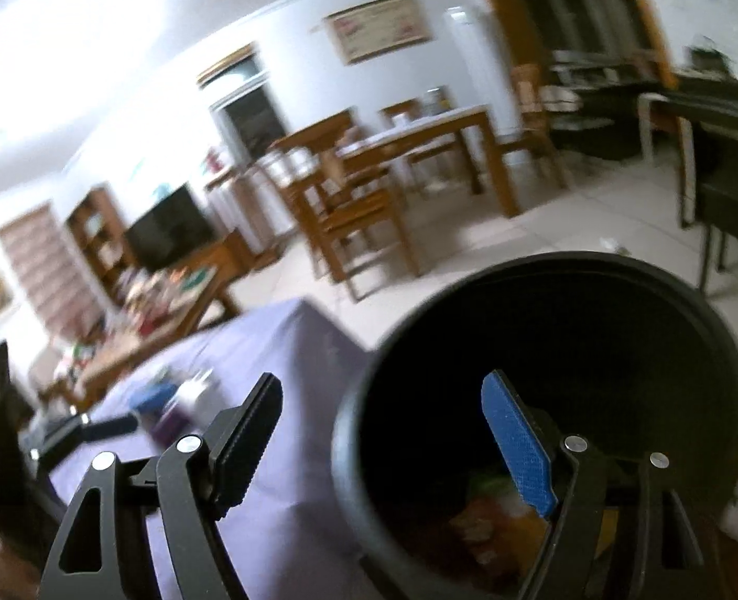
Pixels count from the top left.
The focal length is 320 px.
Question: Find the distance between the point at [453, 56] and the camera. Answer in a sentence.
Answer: From the viewpoint of this photo, the point at [453, 56] is 9.5 ft away.

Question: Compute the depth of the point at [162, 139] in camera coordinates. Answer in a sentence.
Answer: The scene depth at the point at [162, 139] is 10.1 ft.

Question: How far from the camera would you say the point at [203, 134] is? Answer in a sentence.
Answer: The camera is separated from the point at [203, 134] by 10.4 ft.

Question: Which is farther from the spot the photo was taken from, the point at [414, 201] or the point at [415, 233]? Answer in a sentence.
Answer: Of the two, the point at [414, 201] and the point at [415, 233], the farther is the point at [414, 201].

